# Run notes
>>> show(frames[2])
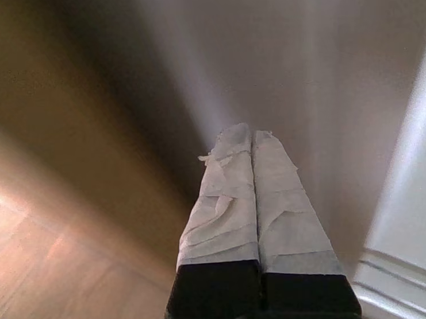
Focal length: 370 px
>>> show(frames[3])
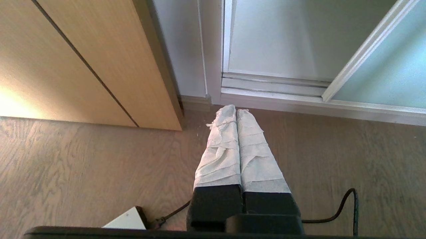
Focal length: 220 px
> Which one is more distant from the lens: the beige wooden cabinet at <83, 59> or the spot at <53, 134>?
The spot at <53, 134>
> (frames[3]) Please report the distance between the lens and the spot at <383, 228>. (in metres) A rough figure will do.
0.63 metres
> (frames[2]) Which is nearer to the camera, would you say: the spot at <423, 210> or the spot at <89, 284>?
The spot at <423, 210>
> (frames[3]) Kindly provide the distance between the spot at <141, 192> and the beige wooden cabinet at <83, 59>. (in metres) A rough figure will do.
0.42 metres
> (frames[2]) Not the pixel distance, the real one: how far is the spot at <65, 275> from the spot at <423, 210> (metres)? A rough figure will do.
0.77 metres
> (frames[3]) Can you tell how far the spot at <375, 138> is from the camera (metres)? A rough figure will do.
0.76 metres
